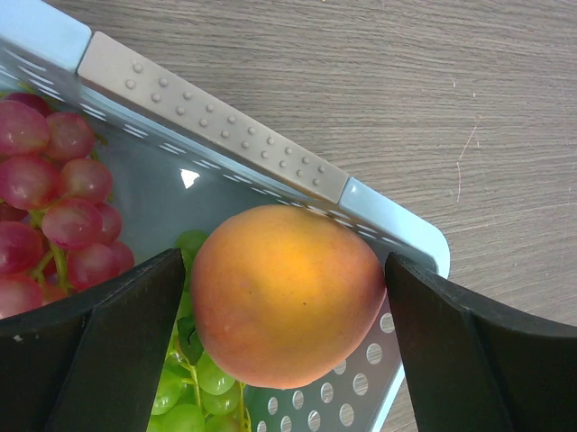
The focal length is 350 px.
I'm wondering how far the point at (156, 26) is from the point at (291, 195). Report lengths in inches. 3.8
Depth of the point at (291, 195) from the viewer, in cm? 14.0
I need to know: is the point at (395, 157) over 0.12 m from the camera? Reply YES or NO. YES
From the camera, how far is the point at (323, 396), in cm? 16.8
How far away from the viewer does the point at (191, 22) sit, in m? 0.160
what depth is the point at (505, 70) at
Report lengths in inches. 9.9
